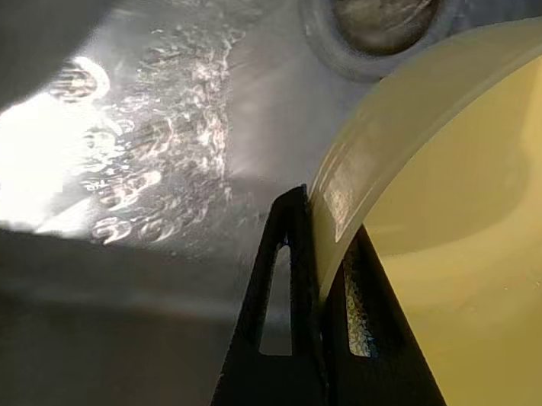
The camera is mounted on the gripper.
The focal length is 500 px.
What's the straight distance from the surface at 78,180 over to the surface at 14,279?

88 mm.

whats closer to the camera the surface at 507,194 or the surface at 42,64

The surface at 507,194.

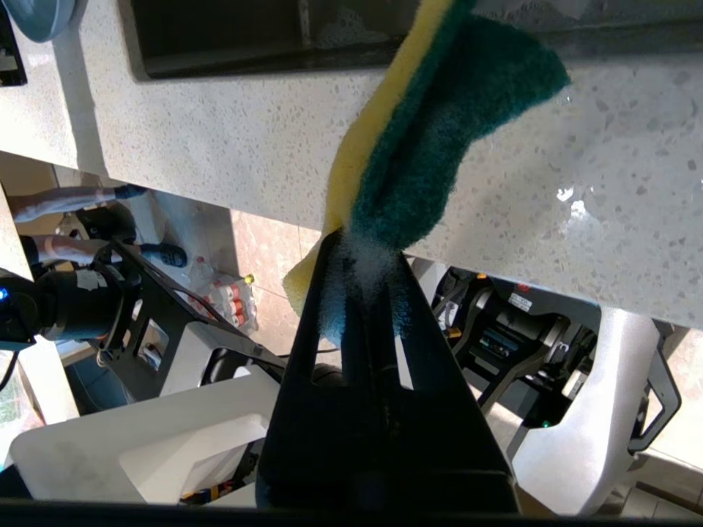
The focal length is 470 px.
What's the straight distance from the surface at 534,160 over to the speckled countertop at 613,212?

39 mm.

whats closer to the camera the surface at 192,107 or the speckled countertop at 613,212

The speckled countertop at 613,212.

